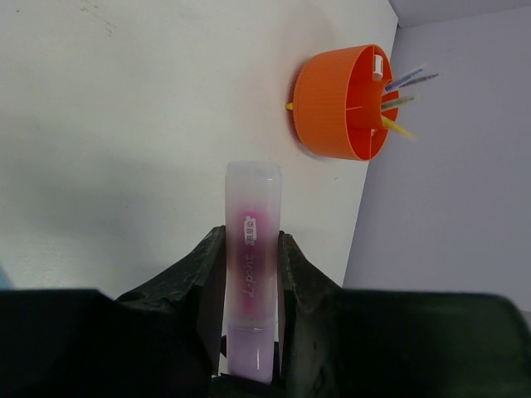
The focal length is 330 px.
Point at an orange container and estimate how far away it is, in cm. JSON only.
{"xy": [338, 99], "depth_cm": 38.0}
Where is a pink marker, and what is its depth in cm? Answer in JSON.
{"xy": [253, 182], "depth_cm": 13.3}
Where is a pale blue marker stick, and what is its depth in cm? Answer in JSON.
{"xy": [395, 83], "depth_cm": 39.3}
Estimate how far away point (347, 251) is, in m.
0.68
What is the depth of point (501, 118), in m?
0.58
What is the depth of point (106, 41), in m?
0.26
